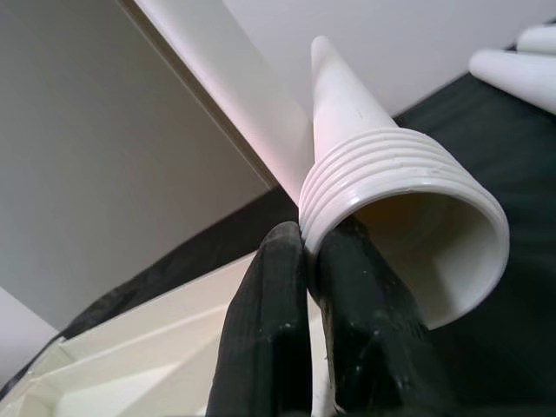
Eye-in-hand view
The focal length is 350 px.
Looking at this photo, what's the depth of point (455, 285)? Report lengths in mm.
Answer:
90mm
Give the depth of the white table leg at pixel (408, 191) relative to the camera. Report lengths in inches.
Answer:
2.9in
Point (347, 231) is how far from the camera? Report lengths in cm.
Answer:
7.4cm
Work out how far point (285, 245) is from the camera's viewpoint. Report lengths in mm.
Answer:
76mm
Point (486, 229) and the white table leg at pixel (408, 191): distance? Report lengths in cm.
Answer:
2.4cm
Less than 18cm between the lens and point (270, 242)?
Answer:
Yes
